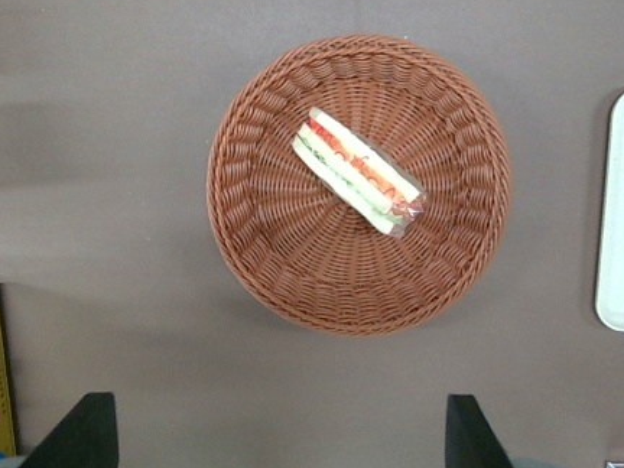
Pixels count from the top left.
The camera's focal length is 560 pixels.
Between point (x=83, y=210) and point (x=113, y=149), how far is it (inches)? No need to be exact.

3 inches

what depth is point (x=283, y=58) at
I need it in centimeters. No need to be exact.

51 centimeters

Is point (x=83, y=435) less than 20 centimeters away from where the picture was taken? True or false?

true

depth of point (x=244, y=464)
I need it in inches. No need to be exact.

27 inches

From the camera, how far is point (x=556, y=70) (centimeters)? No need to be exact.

56 centimeters

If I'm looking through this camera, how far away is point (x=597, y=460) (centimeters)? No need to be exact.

65 centimeters

